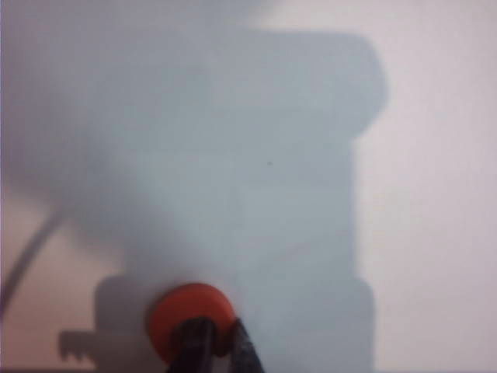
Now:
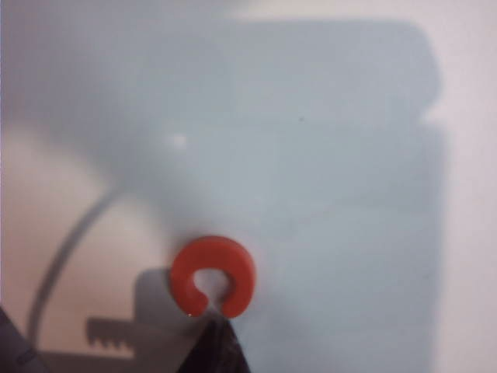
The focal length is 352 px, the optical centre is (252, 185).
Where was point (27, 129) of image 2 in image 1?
out of view
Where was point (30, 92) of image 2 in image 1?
out of view
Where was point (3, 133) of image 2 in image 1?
out of view
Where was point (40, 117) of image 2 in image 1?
out of view
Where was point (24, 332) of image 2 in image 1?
out of view
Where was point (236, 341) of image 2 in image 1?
on the gripper
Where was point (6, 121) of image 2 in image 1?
out of view
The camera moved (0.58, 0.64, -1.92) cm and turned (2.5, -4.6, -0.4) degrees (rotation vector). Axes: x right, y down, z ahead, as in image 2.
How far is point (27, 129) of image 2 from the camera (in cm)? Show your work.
Same point in image 1: out of view, so can't triangulate
Depth ≈ 10.1 cm
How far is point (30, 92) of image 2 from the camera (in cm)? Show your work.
Same point in image 1: out of view, so can't triangulate
Depth ≈ 10.0 cm
